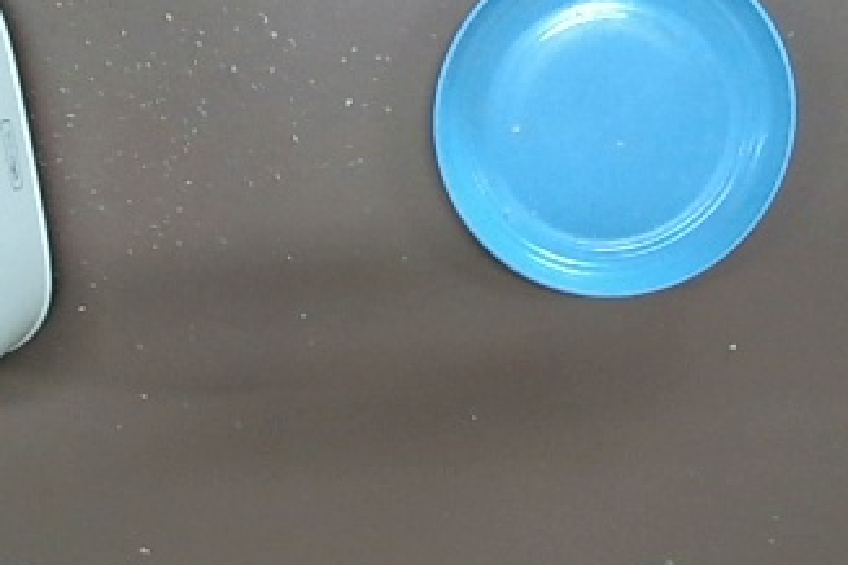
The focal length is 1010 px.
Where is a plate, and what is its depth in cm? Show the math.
Pixel: (615, 99)
Opposite edges: (434, 117), (794, 117)
Apparent size = 794 - 434 = 360 px
True size ~ 19.8 cm
Depth = focal length * true size / apparent size = 1010 * 19.8 / 360 = 55.5 cm
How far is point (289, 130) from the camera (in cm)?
57.4
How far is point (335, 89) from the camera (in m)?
0.570
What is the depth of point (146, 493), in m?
0.613
